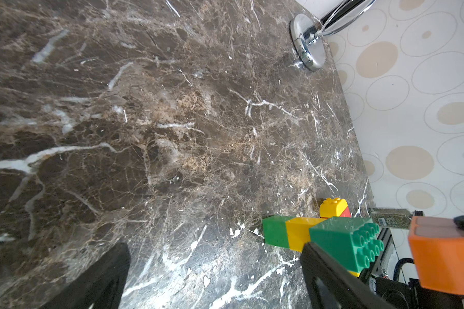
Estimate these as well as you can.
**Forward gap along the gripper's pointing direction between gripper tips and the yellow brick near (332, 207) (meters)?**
It's 0.196m.

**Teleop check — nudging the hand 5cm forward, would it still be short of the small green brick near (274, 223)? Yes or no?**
Yes.

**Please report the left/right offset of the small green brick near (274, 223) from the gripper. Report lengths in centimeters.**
Roughly 8.2cm right for the small green brick near (274, 223).

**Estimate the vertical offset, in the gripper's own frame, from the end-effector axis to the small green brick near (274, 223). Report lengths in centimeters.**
For the arm to point straight at the small green brick near (274, 223), its up/down shift in the gripper's frame is 9.8cm down.

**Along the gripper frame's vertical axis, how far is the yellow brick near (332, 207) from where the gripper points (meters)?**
In gripper coordinates, the vertical correction needed to align with the yellow brick near (332, 207) is 0.152m down.

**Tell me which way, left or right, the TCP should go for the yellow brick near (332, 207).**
My answer: right.

